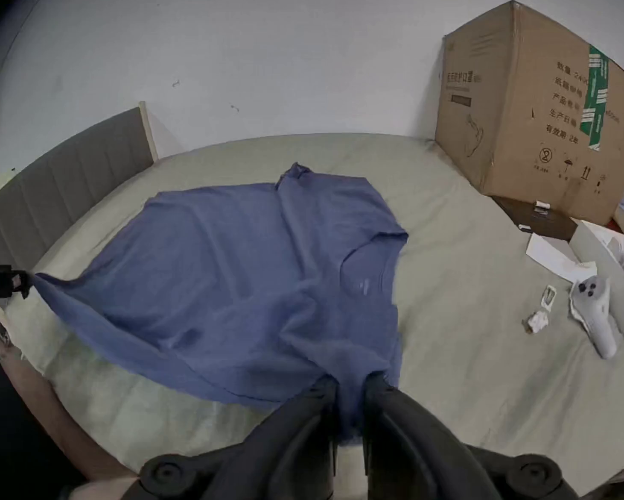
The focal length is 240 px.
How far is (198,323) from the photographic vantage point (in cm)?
25.6

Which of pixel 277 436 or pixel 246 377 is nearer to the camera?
pixel 277 436

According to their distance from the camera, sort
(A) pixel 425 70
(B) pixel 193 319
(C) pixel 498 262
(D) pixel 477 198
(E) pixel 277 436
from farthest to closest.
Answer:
(A) pixel 425 70, (D) pixel 477 198, (C) pixel 498 262, (B) pixel 193 319, (E) pixel 277 436

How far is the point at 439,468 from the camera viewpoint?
3.7 cm

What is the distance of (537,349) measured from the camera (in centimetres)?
17.2

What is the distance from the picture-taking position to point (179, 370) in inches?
8.53

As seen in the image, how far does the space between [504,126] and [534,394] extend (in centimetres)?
52.6

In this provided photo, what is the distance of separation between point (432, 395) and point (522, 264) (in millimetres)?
270

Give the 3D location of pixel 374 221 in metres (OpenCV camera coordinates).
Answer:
(0.096, -0.045, 0.369)

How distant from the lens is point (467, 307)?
0.779ft

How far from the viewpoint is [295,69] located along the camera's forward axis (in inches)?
35.10

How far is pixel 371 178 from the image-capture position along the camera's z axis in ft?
1.766

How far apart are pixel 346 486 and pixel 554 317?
1.042 ft

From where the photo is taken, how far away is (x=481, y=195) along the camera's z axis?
1.526ft

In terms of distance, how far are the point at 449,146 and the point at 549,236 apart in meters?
0.518

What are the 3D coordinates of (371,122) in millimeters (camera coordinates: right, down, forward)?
(245, -575, 976)

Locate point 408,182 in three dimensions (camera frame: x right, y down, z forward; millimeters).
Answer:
(217, -162, 519)

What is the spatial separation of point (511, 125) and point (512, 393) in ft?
1.750

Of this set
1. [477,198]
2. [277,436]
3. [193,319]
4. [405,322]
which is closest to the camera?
[277,436]

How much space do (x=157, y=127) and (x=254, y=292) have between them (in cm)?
142.4

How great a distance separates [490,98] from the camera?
1.314 feet

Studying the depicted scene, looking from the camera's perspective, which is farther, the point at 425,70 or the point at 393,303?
the point at 425,70
